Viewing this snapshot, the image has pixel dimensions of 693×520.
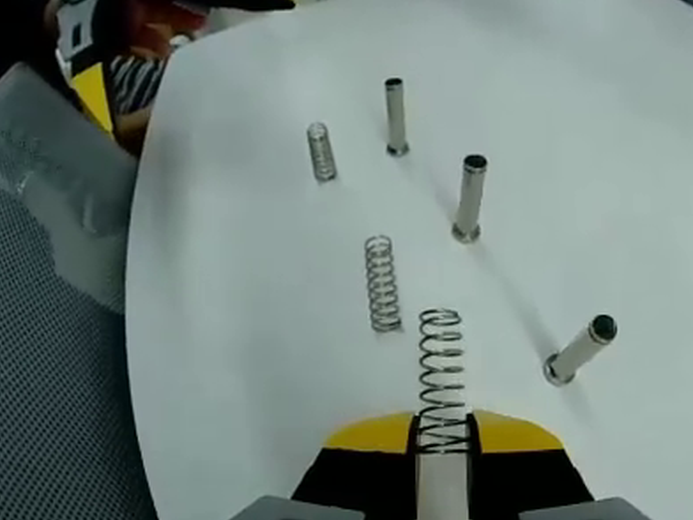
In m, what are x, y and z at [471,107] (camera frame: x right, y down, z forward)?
(0.100, -0.130, 0.285)

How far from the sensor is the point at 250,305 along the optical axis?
0.215 m

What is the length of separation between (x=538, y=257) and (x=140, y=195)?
1.036 feet

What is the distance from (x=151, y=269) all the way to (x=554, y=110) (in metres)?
0.347

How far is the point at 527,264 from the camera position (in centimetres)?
19.8

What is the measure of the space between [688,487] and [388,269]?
0.215m

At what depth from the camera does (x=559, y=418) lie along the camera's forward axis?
0.149m

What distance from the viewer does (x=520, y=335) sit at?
177 mm

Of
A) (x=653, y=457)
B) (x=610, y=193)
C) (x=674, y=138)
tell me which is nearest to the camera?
(x=653, y=457)

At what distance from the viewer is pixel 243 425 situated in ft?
0.583

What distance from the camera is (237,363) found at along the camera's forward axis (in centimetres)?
19.7

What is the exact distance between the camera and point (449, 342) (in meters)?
0.183

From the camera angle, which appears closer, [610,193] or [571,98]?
[610,193]

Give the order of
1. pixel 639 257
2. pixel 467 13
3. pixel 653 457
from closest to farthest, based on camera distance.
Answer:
pixel 653 457 → pixel 639 257 → pixel 467 13

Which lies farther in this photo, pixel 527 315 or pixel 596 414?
pixel 527 315

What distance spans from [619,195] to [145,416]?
34.5 cm

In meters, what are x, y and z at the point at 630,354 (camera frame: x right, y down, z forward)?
(0.149, 0.053, 0.155)

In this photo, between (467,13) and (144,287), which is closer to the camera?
(144,287)

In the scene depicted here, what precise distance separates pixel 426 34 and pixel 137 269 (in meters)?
0.382

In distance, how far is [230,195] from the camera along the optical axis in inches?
10.58

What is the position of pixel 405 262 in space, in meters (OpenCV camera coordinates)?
(0.034, 0.001, 0.213)

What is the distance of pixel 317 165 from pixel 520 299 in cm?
16.3

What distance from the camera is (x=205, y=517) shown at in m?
0.153
